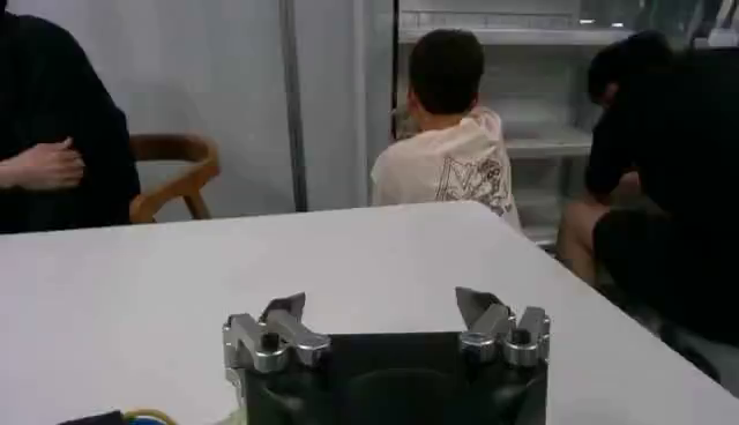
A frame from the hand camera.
Need depth of the surface at column 337, row 216 from the camera. In m, please. A rough figure will do.
0.6 metres.
Taking the surface at column 7, row 172 as the closer one, how much farther is the surface at column 79, row 37 (m)? A rough figure will do.
0.7 metres.
Let me know the depth of the surface at column 141, row 98. In m, please. A rough figure will do.
1.6 metres.
Can you tell how far the surface at column 688, row 35 is from the camera (m)? A rough figure will do.
1.3 metres.
please estimate depth for the surface at column 553, row 126
In m, please. A rough figure will do.
1.7 metres.
Tell me the distance from the camera to the surface at column 359, row 151. In m, please. A rough figure will do.
1.8 metres.
Q: distance between the surface at column 141, row 98 and the surface at column 337, row 216 (m)? A rough figure will do.
1.5 metres.
In three-dimensional space, how far apart are the surface at column 359, row 151 and the surface at column 79, row 37 (m)? A rough figure will do.
1.2 metres.
